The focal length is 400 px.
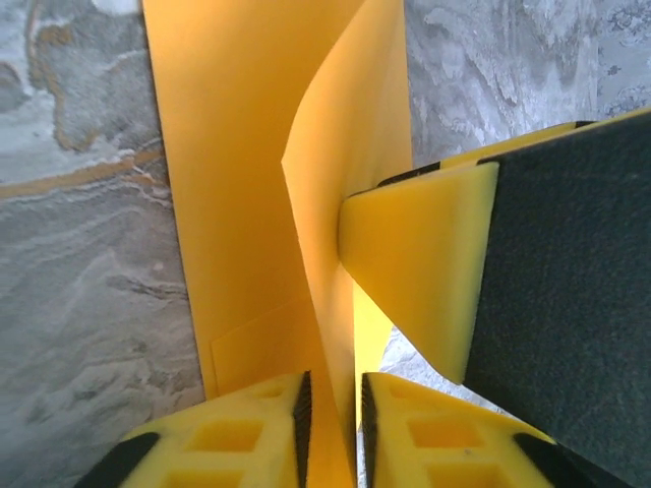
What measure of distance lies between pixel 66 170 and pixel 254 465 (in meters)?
0.05

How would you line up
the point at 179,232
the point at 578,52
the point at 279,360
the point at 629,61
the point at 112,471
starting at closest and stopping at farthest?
the point at 112,471
the point at 179,232
the point at 279,360
the point at 578,52
the point at 629,61

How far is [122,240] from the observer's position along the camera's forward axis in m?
0.07

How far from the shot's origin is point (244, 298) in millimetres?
90

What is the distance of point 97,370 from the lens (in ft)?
0.22

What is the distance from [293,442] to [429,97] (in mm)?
132

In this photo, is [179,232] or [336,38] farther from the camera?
[336,38]

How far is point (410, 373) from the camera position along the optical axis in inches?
6.03

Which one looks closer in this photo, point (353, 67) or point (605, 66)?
point (353, 67)

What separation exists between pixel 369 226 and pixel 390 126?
6.3 cm

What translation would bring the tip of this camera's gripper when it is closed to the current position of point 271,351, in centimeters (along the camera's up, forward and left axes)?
(0.9, 0.4, 1.6)

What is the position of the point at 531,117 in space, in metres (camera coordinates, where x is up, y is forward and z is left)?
(0.086, 0.266, -0.135)

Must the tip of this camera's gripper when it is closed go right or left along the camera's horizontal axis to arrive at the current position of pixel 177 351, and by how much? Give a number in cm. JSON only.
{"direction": "left", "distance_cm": 3.1}

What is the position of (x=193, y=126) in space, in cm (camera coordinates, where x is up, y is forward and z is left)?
(2.3, 7.7, 2.7)

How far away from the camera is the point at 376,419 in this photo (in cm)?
7.2

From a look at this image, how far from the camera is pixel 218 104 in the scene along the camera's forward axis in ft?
0.27

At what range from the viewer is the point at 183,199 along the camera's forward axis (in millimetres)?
77

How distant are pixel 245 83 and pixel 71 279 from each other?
0.171 feet

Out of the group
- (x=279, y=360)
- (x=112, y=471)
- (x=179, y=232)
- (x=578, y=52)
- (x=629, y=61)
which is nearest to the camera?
(x=112, y=471)

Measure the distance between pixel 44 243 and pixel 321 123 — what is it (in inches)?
2.24

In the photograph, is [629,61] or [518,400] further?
[629,61]

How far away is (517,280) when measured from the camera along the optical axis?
55 mm

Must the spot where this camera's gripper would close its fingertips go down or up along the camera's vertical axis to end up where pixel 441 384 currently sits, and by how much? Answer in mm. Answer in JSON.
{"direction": "down", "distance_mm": 27}

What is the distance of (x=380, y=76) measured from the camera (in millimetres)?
122

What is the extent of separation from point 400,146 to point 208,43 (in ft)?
0.25

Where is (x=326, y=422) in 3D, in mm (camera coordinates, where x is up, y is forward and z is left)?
(-50, 112, 1)

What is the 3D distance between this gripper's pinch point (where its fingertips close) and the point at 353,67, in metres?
0.08
